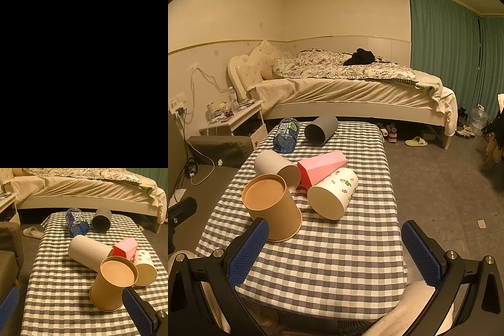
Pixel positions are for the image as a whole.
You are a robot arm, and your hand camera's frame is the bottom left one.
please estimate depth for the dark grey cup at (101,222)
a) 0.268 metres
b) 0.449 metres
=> b)
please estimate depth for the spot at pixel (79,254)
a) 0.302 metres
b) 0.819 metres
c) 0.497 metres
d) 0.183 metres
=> a)
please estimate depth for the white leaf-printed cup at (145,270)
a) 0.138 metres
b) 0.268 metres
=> b)
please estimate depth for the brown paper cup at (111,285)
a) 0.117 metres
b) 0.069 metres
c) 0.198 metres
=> c)
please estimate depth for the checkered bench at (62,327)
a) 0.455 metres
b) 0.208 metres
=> b)
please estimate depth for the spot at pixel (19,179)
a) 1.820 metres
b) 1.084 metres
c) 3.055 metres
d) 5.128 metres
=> b)
